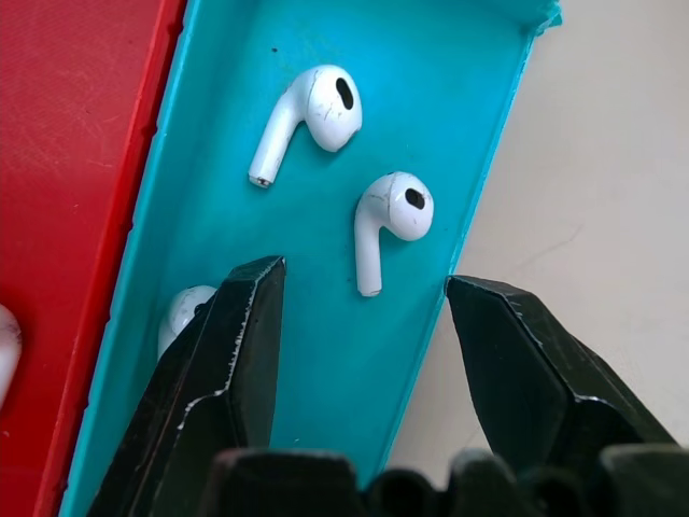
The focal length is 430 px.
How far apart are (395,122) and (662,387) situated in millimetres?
115

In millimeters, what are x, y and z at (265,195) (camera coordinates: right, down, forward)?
(-18, -15, 103)

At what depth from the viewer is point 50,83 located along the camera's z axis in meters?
0.09

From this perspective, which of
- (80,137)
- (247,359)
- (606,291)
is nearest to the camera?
(247,359)

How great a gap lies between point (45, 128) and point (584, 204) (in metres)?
0.13

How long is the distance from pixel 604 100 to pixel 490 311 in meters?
0.07

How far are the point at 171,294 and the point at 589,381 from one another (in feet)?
0.28

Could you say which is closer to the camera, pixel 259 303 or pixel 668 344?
pixel 259 303

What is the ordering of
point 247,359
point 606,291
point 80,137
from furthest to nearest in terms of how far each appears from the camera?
1. point 606,291
2. point 80,137
3. point 247,359

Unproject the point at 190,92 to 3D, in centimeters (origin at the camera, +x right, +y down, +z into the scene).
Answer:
(-2.9, -3.2, 8.3)

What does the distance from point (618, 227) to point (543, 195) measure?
0.03 m

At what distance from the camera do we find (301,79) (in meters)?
0.09

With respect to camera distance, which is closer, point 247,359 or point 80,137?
point 247,359

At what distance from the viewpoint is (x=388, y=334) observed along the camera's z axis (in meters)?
0.11

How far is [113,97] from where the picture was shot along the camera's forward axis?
3.44 inches

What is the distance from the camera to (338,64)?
10.1 cm

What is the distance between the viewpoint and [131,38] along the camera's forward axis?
8.6cm

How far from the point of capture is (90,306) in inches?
3.23

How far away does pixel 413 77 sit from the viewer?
4.09 inches

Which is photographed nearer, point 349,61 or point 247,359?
point 247,359

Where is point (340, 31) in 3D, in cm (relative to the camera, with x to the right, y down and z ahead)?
(0.0, -5.3, 10.0)

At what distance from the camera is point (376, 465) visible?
111 millimetres
